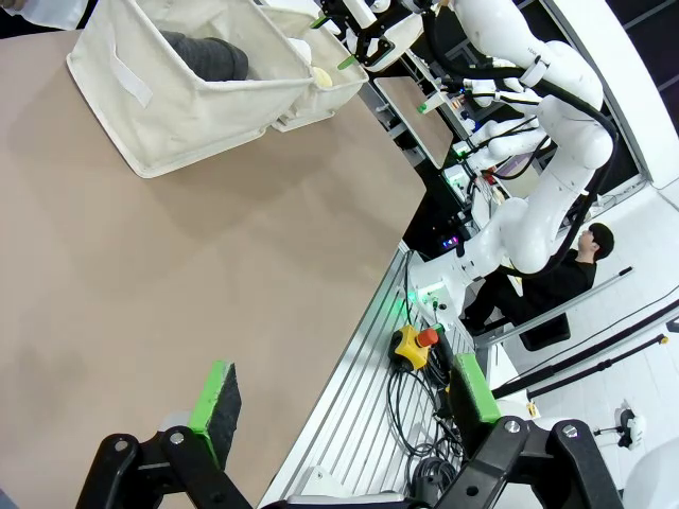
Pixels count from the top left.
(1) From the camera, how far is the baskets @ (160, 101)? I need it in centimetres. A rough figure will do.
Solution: roughly 33 cm
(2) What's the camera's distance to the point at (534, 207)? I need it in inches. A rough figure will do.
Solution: roughly 33 in
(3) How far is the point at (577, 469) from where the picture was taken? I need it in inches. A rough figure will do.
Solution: roughly 3 in
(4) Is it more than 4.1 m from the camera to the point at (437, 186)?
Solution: no
